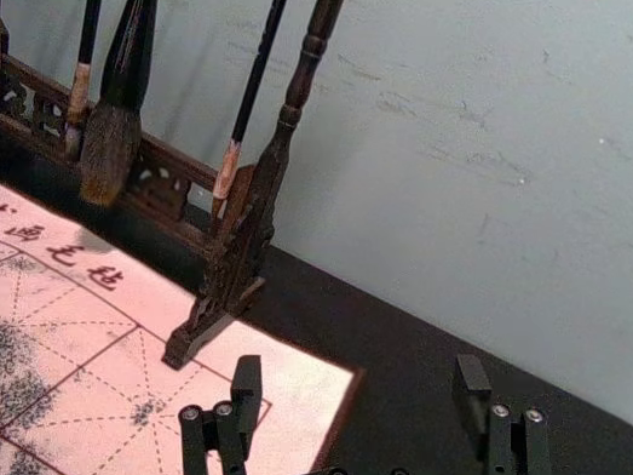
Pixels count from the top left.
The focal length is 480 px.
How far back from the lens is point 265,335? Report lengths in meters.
approx. 0.346 m
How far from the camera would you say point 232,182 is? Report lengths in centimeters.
approx. 29.0 cm
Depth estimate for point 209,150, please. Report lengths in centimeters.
approx. 44.5 cm
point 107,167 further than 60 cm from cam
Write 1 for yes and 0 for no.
0
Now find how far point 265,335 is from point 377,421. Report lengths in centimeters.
approx. 9.7 cm
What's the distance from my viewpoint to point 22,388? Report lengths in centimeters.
approx. 25.3 cm
